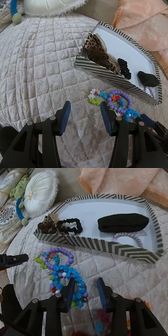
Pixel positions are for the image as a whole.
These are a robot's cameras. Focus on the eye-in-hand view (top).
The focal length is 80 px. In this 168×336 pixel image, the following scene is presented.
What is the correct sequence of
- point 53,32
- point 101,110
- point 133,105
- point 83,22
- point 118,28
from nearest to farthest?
point 101,110 → point 133,105 → point 53,32 → point 83,22 → point 118,28

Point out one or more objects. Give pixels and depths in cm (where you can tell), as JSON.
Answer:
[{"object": "flower bead strand", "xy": [95, 97]}, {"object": "purple bead bracelet", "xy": [122, 100]}, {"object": "striped tray", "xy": [99, 70], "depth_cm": 16.8}]

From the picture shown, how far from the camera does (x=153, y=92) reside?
23.0cm

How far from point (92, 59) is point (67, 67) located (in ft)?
0.195

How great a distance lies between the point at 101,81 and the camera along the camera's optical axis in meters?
0.185

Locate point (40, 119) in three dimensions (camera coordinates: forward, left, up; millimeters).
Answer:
(123, 82, -67)

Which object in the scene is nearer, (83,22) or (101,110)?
(101,110)

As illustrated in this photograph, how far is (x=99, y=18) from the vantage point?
33.7 centimetres

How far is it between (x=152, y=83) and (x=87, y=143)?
26.9 centimetres

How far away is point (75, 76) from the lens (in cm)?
17.5

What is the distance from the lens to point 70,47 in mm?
204

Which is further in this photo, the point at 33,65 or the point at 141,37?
the point at 141,37

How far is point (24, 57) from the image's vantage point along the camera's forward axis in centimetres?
15.6

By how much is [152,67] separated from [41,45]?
1.541ft

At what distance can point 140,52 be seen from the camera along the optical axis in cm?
28.2

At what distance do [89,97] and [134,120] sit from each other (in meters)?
0.146

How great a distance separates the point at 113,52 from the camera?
0.753ft

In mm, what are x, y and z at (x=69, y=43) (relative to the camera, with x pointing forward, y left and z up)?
(208, 42, 117)
